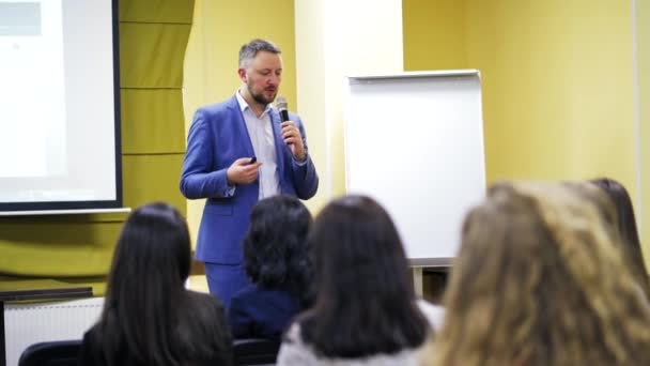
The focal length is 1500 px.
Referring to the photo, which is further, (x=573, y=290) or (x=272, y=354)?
(x=272, y=354)

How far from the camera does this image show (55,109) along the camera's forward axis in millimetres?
7548

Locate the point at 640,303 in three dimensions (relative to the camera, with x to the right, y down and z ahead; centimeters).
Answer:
(39, 15, 185)

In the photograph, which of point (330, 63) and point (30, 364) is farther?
point (330, 63)

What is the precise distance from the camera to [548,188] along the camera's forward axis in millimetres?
1848

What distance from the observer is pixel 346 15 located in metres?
7.44

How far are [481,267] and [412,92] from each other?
5.48 metres

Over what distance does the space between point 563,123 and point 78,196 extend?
252 centimetres

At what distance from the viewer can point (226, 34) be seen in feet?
30.0

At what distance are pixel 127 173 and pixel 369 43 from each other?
150cm

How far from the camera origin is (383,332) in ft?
8.03

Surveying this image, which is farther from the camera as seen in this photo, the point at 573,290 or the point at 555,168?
the point at 555,168

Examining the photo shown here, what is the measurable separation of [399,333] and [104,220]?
5.54 m

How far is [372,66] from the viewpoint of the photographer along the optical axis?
7.51 m

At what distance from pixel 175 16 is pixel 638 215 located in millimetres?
2787

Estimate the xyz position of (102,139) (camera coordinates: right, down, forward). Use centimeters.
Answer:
(-113, -22, 763)

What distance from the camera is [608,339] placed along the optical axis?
5.77ft

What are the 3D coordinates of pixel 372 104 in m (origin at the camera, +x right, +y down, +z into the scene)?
(0.23, -0.38, 7.17)

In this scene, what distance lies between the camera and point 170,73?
8.01 meters

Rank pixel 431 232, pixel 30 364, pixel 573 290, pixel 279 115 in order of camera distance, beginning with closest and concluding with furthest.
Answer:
pixel 573 290
pixel 30 364
pixel 279 115
pixel 431 232

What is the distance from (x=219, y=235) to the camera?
580 cm

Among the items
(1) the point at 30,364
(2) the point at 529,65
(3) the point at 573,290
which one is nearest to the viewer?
(3) the point at 573,290

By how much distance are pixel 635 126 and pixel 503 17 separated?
2.54 m
